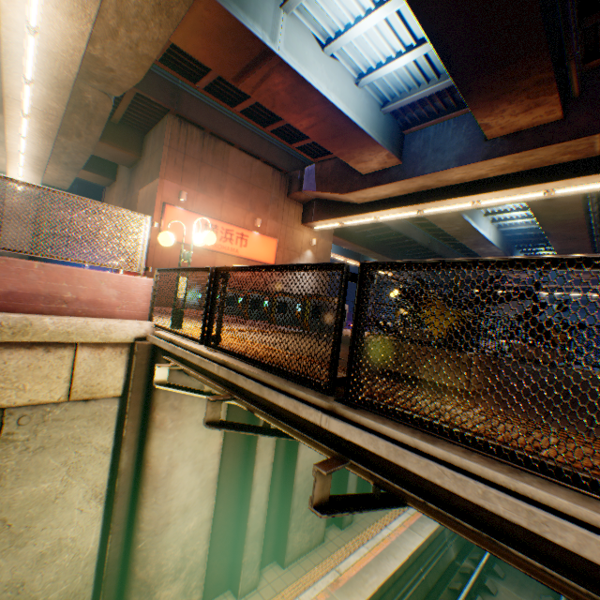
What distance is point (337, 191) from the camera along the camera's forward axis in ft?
51.8

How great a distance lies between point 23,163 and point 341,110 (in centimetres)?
1590

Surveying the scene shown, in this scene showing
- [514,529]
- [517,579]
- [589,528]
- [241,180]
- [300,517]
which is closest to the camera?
[589,528]

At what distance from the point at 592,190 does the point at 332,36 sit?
1054cm

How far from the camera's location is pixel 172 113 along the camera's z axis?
14281 millimetres

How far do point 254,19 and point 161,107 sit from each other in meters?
8.76

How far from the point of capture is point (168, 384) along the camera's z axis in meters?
5.19

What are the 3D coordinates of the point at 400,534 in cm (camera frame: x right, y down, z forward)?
(330, 769, 983)

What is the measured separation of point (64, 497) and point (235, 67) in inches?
447

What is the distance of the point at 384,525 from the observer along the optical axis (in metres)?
10.2

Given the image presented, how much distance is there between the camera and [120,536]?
5.65 metres

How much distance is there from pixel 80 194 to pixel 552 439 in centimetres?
4088

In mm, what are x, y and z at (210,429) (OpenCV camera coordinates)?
(-1862, 2700, 6238)

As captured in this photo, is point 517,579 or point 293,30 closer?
point 293,30

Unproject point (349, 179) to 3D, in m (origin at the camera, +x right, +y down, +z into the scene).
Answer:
(2.52, -6.16, 15.34)

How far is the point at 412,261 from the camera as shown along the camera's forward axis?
7.18 feet

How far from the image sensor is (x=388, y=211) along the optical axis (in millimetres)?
15375

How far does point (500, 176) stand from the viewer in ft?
38.5

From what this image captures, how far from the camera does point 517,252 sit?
29.5 metres

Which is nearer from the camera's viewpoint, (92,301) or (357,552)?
(92,301)

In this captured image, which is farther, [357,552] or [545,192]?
[545,192]

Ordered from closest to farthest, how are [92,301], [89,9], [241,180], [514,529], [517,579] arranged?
[514,529] < [92,301] < [89,9] < [517,579] < [241,180]

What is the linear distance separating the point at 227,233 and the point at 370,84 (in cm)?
922
